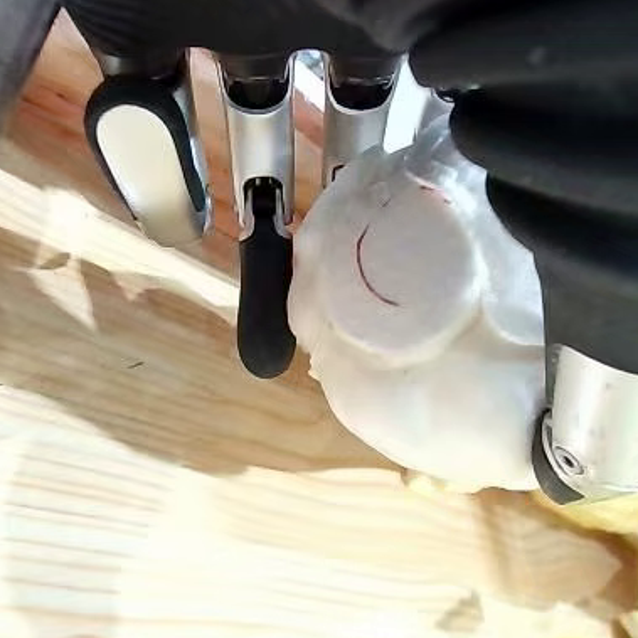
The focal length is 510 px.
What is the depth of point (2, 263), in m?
0.136
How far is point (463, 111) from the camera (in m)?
0.065
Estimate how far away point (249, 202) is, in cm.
15.0
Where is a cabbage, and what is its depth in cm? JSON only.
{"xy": [420, 319], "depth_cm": 11.0}
